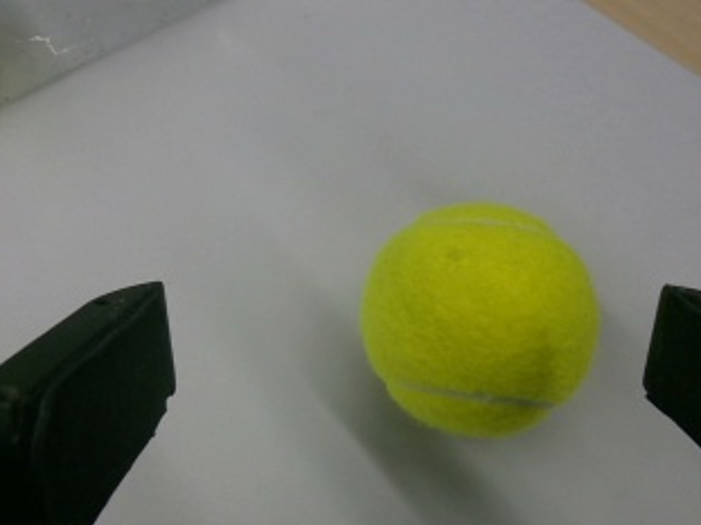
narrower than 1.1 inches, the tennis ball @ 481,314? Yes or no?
no

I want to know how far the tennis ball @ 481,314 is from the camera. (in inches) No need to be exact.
The depth is 4 inches.

